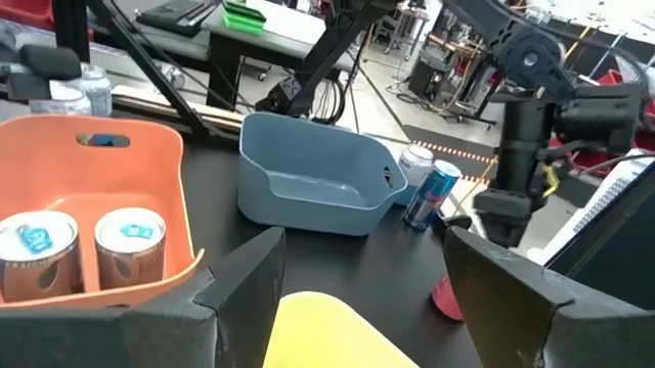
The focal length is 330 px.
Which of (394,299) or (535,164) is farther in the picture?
(394,299)

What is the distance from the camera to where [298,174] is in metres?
0.678

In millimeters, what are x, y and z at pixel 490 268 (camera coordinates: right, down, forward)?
(38, 20, 79)

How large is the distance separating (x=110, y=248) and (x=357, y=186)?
1.637 feet

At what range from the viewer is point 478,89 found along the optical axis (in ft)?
15.838

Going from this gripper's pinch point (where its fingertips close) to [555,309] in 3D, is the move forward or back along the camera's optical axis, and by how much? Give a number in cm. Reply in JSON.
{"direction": "back", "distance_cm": 5.0}

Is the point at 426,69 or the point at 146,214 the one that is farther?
the point at 426,69

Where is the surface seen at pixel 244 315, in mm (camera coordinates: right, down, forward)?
(-19, 28, 71)

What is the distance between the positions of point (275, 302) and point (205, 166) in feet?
1.866

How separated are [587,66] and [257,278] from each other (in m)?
4.667

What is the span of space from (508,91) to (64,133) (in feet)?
1.812

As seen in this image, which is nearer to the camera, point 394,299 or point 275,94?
point 394,299

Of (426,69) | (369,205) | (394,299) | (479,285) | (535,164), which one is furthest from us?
(426,69)

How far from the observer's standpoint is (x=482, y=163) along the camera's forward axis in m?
3.536

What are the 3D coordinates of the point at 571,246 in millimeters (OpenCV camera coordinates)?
(1142, 295, 1570)

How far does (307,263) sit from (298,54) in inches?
26.01

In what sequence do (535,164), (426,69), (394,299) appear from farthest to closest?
(426,69)
(394,299)
(535,164)

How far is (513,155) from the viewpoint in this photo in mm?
409

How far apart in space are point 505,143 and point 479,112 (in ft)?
16.040

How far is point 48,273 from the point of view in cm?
24.2

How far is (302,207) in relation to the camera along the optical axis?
514 millimetres

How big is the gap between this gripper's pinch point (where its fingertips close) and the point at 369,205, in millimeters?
539

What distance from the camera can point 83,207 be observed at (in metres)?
0.432

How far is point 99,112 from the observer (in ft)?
1.702

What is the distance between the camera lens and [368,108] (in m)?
3.825

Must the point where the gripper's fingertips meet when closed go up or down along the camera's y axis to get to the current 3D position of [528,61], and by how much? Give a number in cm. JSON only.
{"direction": "up", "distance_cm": 16.2}

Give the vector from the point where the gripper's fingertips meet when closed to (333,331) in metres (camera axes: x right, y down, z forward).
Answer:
(-0.009, 0.120, 0.204)
